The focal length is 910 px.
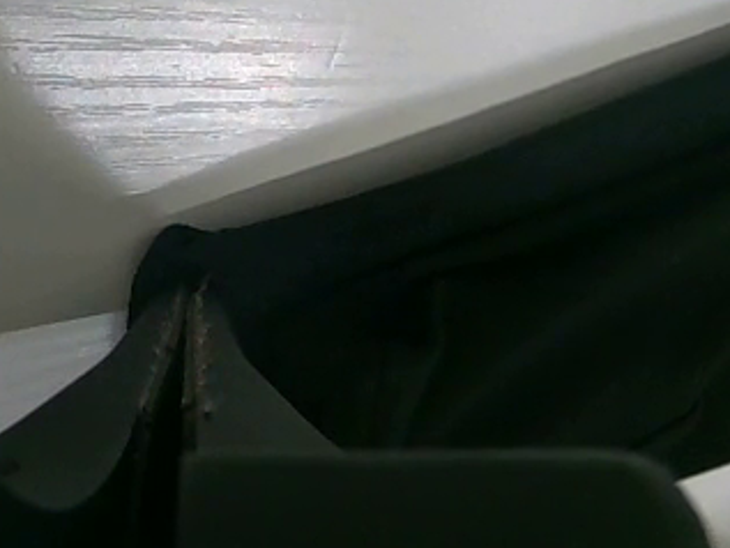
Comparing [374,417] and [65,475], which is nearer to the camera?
[65,475]

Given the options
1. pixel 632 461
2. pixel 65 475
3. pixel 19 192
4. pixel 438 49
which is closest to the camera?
pixel 632 461

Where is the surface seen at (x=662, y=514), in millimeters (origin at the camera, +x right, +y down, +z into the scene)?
(11, 9, 36)

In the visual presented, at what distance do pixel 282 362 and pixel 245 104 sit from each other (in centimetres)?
5.9

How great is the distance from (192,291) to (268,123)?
0.029 metres

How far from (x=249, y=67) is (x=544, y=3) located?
2.44 inches

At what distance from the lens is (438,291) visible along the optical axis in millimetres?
197

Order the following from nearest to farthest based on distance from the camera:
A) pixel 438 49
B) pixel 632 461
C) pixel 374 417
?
pixel 632 461 < pixel 438 49 < pixel 374 417

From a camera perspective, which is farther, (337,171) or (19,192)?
(337,171)

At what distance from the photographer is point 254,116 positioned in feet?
0.453

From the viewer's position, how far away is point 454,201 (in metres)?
0.183

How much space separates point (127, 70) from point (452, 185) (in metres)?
0.080

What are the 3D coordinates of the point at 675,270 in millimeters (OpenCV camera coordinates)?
(78, -2, 244)

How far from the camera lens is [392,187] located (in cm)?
17.0

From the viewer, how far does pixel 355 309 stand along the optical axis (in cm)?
18.4

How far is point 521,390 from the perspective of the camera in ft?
0.757

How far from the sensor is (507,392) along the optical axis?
0.746ft

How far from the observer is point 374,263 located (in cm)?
17.9

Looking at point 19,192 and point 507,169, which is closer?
point 19,192

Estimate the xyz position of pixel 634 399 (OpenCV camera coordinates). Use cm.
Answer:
(7.3, 3.4, 26.5)

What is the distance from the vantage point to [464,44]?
158mm

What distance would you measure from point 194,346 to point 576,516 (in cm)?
8.2

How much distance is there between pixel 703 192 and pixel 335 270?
0.357 ft
